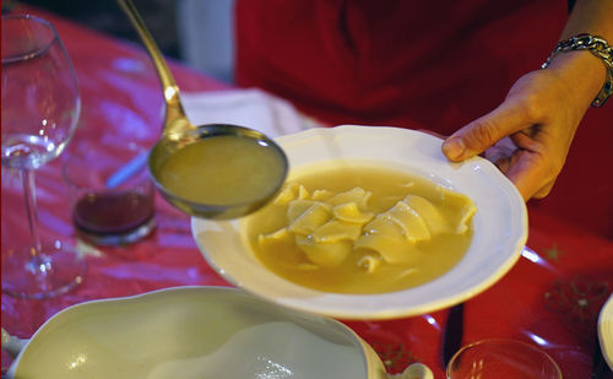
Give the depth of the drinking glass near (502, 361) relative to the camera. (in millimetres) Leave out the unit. 761
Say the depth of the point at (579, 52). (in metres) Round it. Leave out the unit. 0.85
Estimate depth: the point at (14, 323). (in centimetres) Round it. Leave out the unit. 85
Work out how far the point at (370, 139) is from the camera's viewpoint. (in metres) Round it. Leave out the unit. 0.81
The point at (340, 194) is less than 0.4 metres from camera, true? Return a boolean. False
